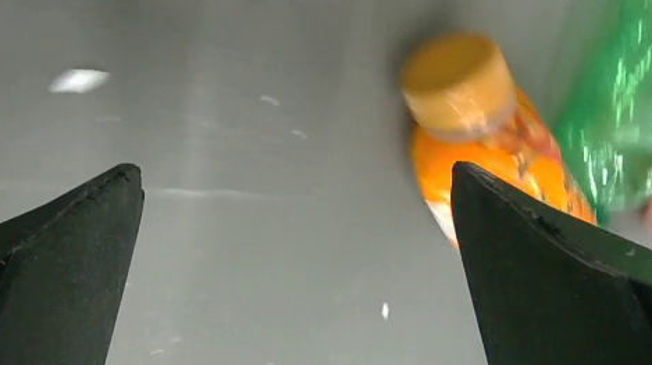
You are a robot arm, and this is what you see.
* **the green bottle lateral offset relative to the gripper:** right by 16.4 cm
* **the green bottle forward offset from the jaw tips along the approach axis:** 8.3 cm
